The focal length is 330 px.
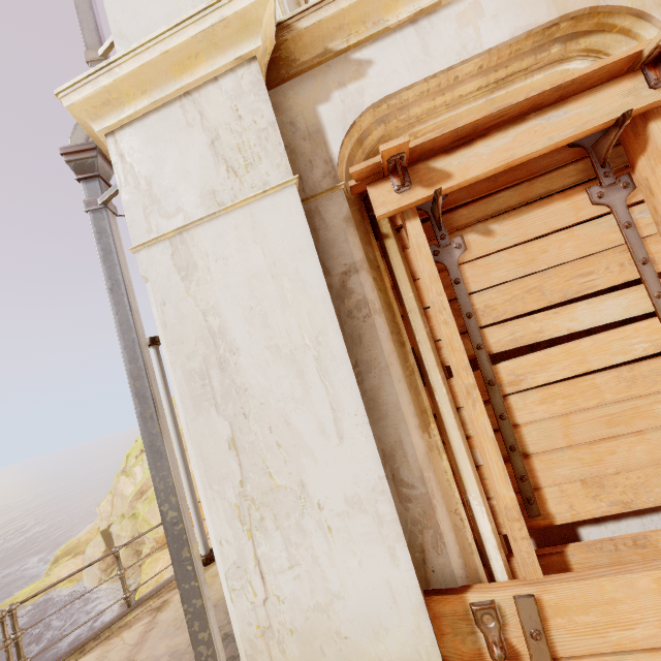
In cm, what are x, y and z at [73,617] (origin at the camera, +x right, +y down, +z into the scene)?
(-1813, 2024, 2334)

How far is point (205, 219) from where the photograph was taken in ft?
5.76

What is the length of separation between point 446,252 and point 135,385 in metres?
2.00

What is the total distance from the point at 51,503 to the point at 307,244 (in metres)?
104

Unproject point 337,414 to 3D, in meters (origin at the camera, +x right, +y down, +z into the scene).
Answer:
(0.03, 0.40, 1.58)

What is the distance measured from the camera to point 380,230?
1.95 metres

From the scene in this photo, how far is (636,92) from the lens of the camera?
1.50m

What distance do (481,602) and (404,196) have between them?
2.04 m

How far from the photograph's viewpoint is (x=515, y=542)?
5.29ft

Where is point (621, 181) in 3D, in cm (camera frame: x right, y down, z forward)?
(152, -78, 172)

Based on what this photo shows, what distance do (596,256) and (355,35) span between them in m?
1.77

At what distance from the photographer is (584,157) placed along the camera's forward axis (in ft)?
5.85

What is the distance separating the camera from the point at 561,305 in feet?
6.29

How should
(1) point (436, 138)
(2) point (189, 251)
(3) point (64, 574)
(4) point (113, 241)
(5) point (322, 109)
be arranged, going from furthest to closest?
(3) point (64, 574), (4) point (113, 241), (5) point (322, 109), (2) point (189, 251), (1) point (436, 138)

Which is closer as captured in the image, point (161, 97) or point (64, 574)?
point (161, 97)

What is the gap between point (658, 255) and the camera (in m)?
1.69

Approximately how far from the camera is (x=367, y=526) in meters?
1.53

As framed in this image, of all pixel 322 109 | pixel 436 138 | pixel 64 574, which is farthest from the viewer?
pixel 64 574

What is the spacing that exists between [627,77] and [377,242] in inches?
52.5

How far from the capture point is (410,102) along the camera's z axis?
1.89 meters

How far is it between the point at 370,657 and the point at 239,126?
266 cm

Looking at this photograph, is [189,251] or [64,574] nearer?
[189,251]

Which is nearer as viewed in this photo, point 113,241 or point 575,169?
point 575,169
